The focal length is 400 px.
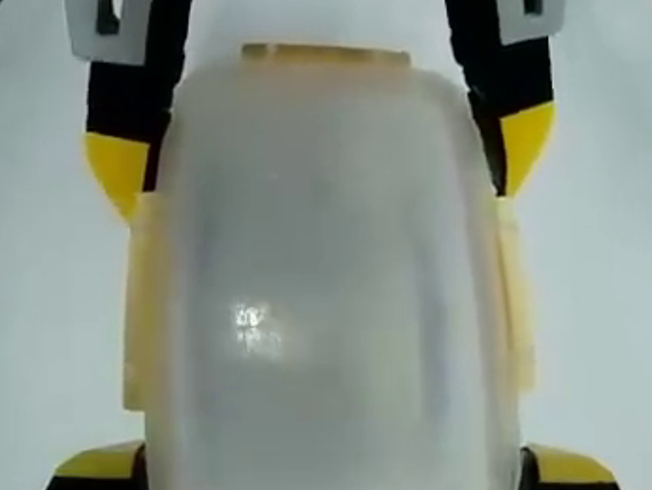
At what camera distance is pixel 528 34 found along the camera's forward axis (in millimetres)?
87

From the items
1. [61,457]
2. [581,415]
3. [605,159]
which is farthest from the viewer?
[605,159]

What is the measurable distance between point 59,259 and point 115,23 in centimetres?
13.8

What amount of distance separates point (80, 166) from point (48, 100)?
0.223 feet

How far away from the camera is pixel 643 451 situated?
6.64 inches

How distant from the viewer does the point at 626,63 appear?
0.29m

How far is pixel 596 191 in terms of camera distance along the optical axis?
0.729ft

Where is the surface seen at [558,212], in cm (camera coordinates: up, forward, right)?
(2.2, 21.1, 13.9)

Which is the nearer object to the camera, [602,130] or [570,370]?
[570,370]

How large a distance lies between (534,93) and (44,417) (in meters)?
0.24

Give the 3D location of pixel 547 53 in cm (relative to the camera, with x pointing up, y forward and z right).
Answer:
(5.5, 9.0, 6.1)

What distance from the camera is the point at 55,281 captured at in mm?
166

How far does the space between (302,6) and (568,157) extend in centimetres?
20.5

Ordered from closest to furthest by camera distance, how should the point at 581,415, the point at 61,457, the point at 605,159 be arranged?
the point at 61,457, the point at 581,415, the point at 605,159

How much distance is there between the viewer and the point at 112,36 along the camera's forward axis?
7.7cm

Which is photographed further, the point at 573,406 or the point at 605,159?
the point at 605,159

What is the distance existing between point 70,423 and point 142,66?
15.8 centimetres

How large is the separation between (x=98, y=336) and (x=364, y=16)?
0.25 m

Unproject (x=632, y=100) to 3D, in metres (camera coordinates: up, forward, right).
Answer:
(0.138, 0.268, 0.277)

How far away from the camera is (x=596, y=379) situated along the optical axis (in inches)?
7.10

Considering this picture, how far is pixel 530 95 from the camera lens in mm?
100

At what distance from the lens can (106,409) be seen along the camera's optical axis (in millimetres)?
150

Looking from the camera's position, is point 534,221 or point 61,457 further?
point 534,221
